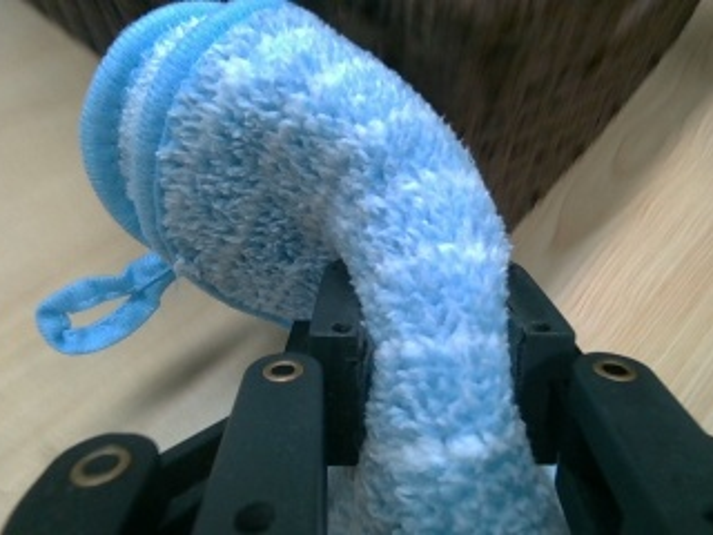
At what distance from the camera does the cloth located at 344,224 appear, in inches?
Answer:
roughly 3.3in
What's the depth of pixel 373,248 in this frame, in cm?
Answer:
roughly 7.9cm
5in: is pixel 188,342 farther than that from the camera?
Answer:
yes
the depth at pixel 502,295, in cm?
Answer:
roughly 8.0cm
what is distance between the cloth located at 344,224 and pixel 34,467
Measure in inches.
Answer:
roughly 5.7in
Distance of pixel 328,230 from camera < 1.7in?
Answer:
no
